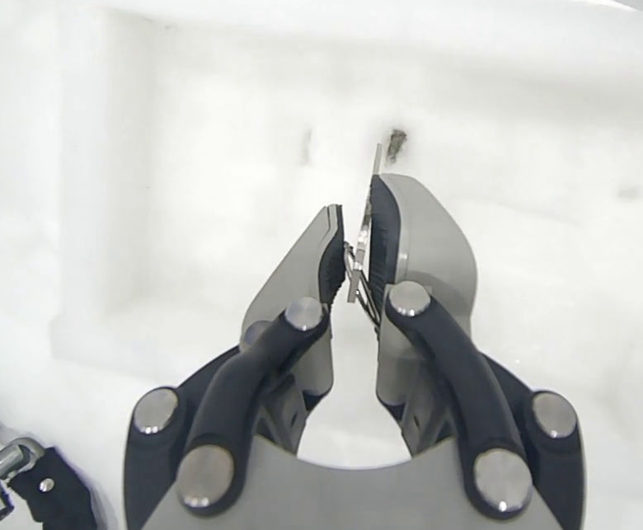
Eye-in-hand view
[INFO] viewer distance to the spot at 567,222 (meters): 0.143
[INFO] camera-to-spot at 237,218 distance (meters): 0.177
[INFO] the spot at 566,164 depth estimate (meters): 0.135
[INFO] the spot at 566,164 ↔ the spot at 423,2 distance (meters): 0.084
[INFO] distance from camera to the spot at 350,71 (meters): 0.141
[INFO] the spot at 423,2 vs the spot at 635,483 farther: spot at 635,483
[INFO] the spot at 598,184 observed depth (meters): 0.135
[INFO] d(the spot at 598,184, the spot at 635,483) (meters): 0.166
